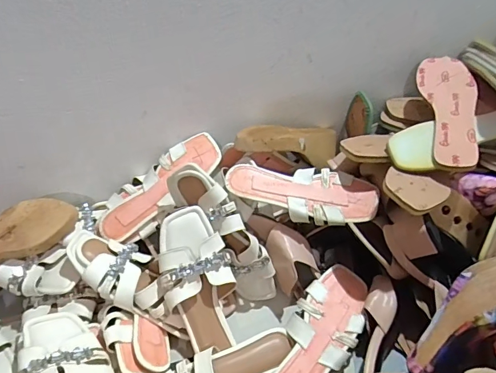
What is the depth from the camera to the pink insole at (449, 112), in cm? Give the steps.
Edges: (440, 57), (466, 168)
Real size parallel to the image plane ~ 17.9 cm
Size in the image = sqrt((466 - 440)**2 + (168 - 57)**2) = 114 px
Focal length ~ 400 px
Distance from the camera = focal length * real size / size in the image = 400 * 17.9 / 114 = 62.8 cm
